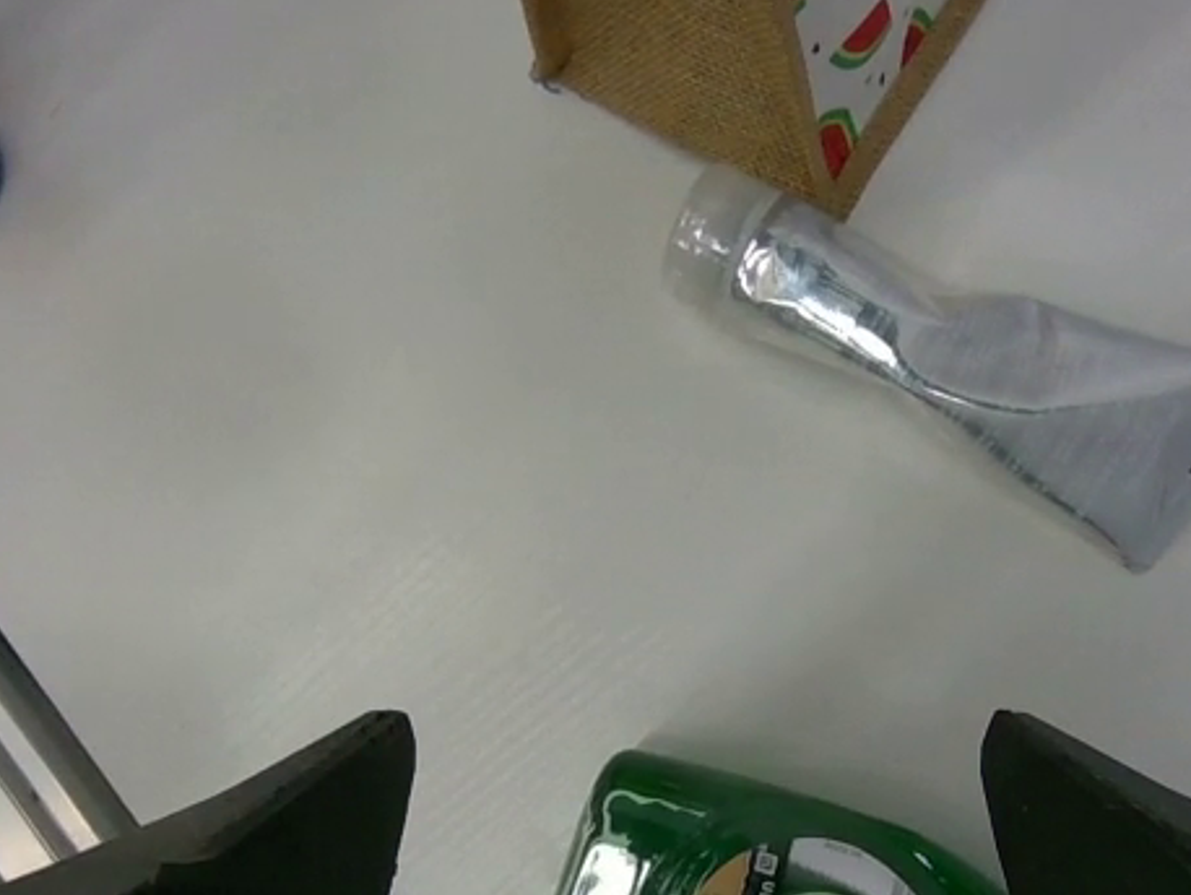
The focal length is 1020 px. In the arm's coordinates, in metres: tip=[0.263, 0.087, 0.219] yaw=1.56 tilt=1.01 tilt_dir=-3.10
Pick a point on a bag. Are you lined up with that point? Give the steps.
Bag: at (734, 48)
Going straight down, the gripper lands at: (751, 744)
Gap right in the picture ≈ 0.001 m
Gap up in the picture ≈ 0.212 m
Picture right, in the arm's axes = (cos(yaw), sin(yaw)) = (cos(1.56), sin(1.56)) = (0.011, 1.000)
Picture up, in the arm's axes = (-sin(yaw), cos(yaw)) = (-1.000, 0.011)
Move = gap right × picture right + gap up × picture up = 0.001 × (0.011, 1.000) + 0.212 × (-1.000, 0.011) = (-0.212, 0.003) m
New position = tip + move = (0.263, 0.087) + (-0.212, 0.003) = (0.051, 0.090) m
Distance to move = √((-0.212)² + 0.003²) = 0.212 m
Lined up (within 0.02 m)? 0.212 ≥ 0.02, so no
